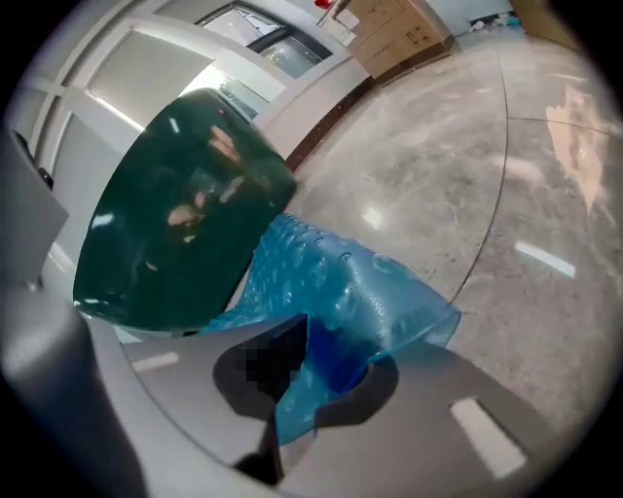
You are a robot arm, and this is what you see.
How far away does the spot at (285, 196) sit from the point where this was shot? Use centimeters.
About 52.1 centimeters.
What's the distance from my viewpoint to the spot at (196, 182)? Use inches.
About 13.9 inches.
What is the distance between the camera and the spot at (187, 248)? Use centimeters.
About 38.3 centimeters.
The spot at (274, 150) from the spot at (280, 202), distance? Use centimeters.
About 20.2 centimeters.
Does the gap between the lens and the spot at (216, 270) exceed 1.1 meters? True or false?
False.
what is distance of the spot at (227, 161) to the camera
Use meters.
About 0.384 meters.
